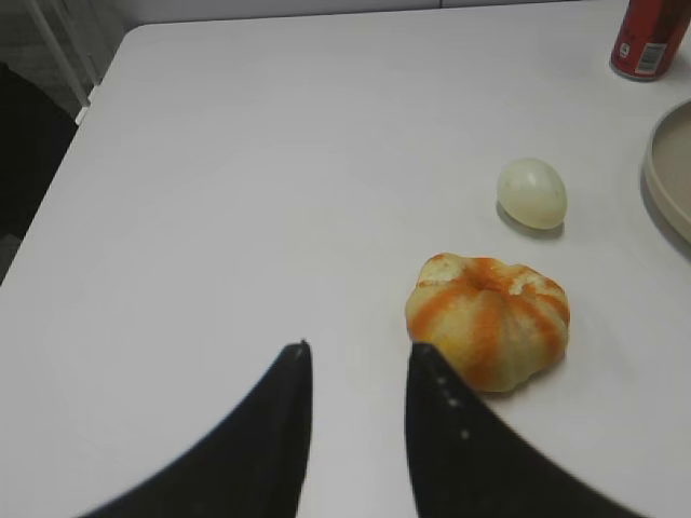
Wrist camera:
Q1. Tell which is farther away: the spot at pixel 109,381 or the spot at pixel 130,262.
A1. The spot at pixel 130,262, it's more distant.

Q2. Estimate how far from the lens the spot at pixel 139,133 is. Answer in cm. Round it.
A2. About 51 centimetres from the camera.

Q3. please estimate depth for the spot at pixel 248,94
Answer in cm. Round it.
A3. Looks like 53 centimetres.

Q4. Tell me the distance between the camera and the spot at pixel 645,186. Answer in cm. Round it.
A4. 42 centimetres or so.

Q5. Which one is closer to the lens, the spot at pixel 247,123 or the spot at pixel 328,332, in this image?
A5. The spot at pixel 328,332, it seems.

